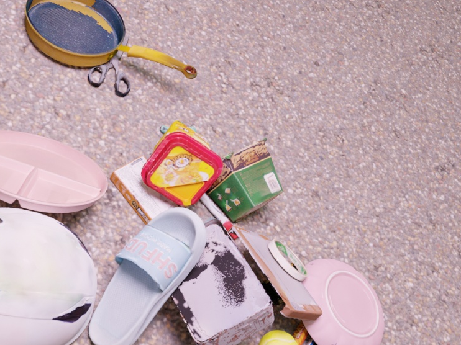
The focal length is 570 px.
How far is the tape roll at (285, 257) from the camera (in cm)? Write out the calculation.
Edge pixels: (269, 241), (305, 277)
Physical size ≈ 9.0 cm
Size in pixels = √((305 − 269)² + (277 − 241)²) = 51 px
Distance from the camera = focal length × physical size ÷ size in pixels = 570 × 9.0 ÷ 51 = 100.6 cm
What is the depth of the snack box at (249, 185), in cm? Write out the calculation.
Edge pixels: (207, 194), (273, 162)
Physical size ≈ 13.5 cm
Size in pixels = √((273 − 207)² + (194 − 162)²) = 73 px
Distance from the camera = focal length × physical size ÷ size in pixels = 570 × 13.5 ÷ 73 = 105.4 cm
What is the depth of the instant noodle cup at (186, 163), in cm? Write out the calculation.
Edge pixels: (201, 137), (162, 195)
Physical size ≈ 12.3 cm
Size in pixels = √((201 − 162)² + (195 − 137)²) = 70 px
Distance from the camera = focal length × physical size ÷ size in pixels = 570 × 12.3 ÷ 70 = 100.2 cm
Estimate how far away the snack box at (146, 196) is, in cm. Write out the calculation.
Edge pixels: (123, 165), (157, 215)
Physical size ≈ 10.6 cm
Size in pixels = √((157 − 123)² + (215 − 165)²) = 60 px
Distance from the camera = focal length × physical size ÷ size in pixels = 570 × 10.6 ÷ 60 = 100.7 cm
